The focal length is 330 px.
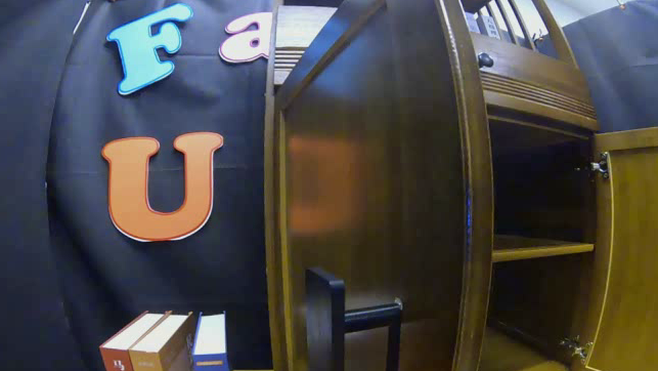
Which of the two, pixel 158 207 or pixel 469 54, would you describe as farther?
pixel 158 207

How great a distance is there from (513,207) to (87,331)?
112.7 centimetres

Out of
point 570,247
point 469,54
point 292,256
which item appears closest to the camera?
point 469,54

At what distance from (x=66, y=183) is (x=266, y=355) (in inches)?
28.98

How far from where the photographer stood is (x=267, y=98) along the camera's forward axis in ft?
1.144

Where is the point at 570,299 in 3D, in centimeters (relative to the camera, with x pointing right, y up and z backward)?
(45.1, -21.5, -44.9)

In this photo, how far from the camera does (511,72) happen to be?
1.328ft

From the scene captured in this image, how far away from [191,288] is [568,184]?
2.826ft

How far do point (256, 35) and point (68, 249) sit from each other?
81.5 centimetres

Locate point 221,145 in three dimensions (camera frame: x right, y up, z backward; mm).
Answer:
(-261, 119, -771)

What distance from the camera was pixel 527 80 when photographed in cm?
40.9

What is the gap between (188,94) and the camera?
0.768 metres

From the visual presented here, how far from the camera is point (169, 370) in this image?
0.283m

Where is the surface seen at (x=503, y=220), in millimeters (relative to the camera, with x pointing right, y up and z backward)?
(416, -80, -696)

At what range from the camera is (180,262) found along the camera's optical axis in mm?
709

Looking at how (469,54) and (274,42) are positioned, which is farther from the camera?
(274,42)

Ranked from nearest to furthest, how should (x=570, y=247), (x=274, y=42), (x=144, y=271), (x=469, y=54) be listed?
(x=469, y=54) < (x=274, y=42) < (x=570, y=247) < (x=144, y=271)

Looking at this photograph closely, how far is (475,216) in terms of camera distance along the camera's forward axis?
0.100 metres

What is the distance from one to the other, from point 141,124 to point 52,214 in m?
0.352

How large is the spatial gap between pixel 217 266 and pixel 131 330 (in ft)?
1.360

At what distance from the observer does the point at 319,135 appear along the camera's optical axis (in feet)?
0.805

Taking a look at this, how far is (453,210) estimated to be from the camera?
0.347 ft

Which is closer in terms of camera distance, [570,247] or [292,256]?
[292,256]
